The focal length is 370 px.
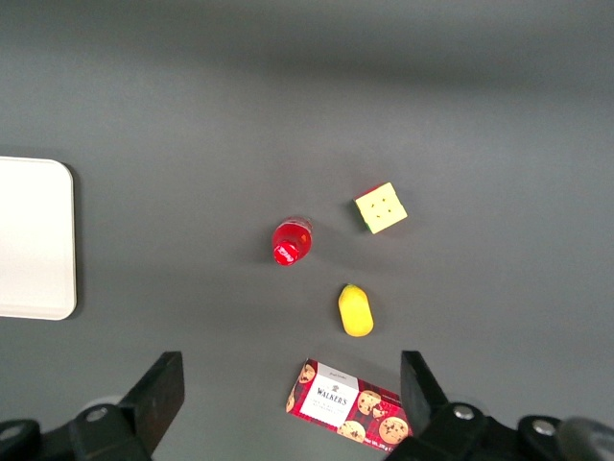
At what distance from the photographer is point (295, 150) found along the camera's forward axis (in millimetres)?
579

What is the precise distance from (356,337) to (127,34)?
0.60 metres

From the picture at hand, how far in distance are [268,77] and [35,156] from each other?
398 millimetres

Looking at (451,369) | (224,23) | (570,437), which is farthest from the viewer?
(451,369)

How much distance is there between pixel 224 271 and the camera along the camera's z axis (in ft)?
2.00

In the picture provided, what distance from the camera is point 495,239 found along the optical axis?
1.935 ft

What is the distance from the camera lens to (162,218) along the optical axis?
0.60 metres

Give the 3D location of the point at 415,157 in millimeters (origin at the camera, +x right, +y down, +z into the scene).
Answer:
(162, -115, 575)

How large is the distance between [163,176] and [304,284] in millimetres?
287

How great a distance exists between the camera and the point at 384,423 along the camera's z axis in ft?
1.94

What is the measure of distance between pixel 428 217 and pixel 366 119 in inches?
7.15

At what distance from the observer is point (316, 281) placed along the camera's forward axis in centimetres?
60.8

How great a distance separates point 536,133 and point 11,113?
82.5 cm

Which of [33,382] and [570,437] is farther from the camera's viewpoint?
[33,382]

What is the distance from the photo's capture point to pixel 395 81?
56.1 cm

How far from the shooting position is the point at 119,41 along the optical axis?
563 millimetres

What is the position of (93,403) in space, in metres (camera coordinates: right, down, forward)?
(-0.386, 0.307, 0.648)

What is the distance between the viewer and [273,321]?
0.62 meters

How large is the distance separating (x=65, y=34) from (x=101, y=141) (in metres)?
0.17

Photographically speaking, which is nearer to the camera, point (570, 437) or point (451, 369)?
point (570, 437)

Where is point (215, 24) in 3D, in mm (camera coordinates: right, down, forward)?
(-146, -313, 556)

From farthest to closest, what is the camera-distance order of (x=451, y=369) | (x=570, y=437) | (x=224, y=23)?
1. (x=451, y=369)
2. (x=224, y=23)
3. (x=570, y=437)

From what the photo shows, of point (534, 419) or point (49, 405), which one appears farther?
point (49, 405)
